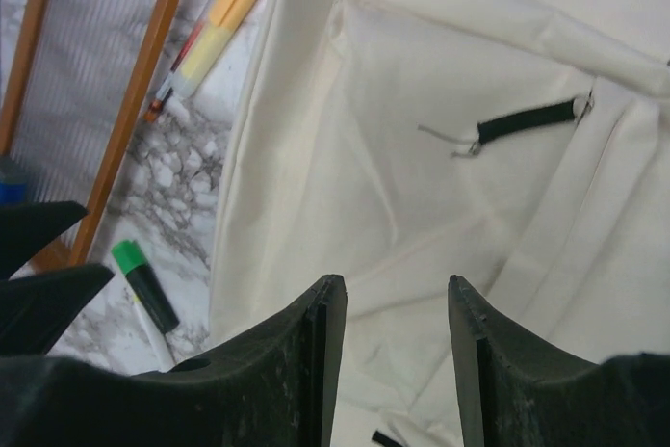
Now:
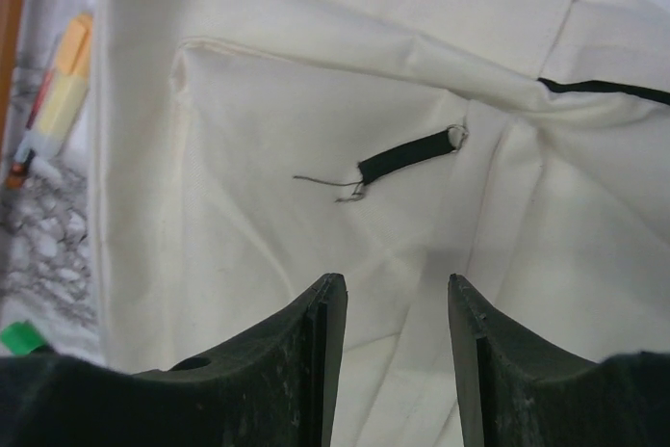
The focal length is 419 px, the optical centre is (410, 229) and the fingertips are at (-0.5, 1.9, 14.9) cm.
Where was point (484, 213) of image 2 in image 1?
[593, 182]
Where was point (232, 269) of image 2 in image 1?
[348, 203]
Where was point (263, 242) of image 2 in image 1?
[380, 181]
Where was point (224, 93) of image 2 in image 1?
[374, 43]
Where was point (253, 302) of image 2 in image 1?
[359, 237]
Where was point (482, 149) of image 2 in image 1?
[602, 122]
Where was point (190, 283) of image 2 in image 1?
[305, 210]
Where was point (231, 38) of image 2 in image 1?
out of view
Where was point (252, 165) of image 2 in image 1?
[386, 111]
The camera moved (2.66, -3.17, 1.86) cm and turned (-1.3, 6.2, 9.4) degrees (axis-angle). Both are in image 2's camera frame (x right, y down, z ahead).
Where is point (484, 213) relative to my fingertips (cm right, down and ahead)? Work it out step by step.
In image 1: (593, 182)
Lens distortion: small
Corrected for the turn = (593, 182) rotated by (1.3, -6.2, -9.4) degrees = (532, 150)
Shift in y = 150 − 213 = -63 px
Pixels from centre = 150 − 229 = -79 px
Depth = (focal length × move down − pixels from centre × move ahead) ÷ shift = (419 × (-3.17) − (-79) × 1.86) ÷ (-63) = (-1328.23 − (-146.94)) ÷ (-63) = -1181.29 ÷ (-63) = 18.8 cm
Right of the camera = (x − centre x) × depth ÷ focal length = (484 − 410) × 18.8 ÷ 419 = 3.3 cm
Down from the camera = (y − centre y) × depth ÷ focal length = (213 − 229) × 18.8 ÷ 419 = -0.7 cm
From the fingertips = (right, down, depth) − fingertips = (3.3, -0.7, 18.8) − (-0.5, 1.9, 14.9) = (3.8, -2.6, 3.9) cm
Would the fingertips close on that exact spot? no
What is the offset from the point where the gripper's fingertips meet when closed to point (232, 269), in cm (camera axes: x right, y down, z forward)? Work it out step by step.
In image 1: (348, 203)
Lens distortion: small
Corrected for the turn = (348, 203) rotated by (1.3, -6.2, -9.4) degrees = (296, 207)
Shift in x = 296 − 232 = 64 px
Pixels from centre = 296 − 410 = -114 px
Depth = (focal length × move right − pixels from centre × move ahead) ÷ shift = (419 × 2.66 − (-114) × 1.86) ÷ 64 = (1114.54 − (-212.04)) ÷ 64 = 1326.58 ÷ 64 = 20.7 cm
Right of the camera = (x − centre x) × depth ÷ focal length = (232 − 410) × 20.7 ÷ 419 = -8.8 cm
Down from the camera = (y − centre y) × depth ÷ focal length = (269 − 229) × 20.7 ÷ 419 = 2.0 cm
From the fingertips = (right, down, depth) − fingertips = (-8.8, 2.0, 20.7) − (-0.5, 1.9, 14.9) = (-8.3, 0.1, 5.8) cm
Would the fingertips close on that exact spot? no
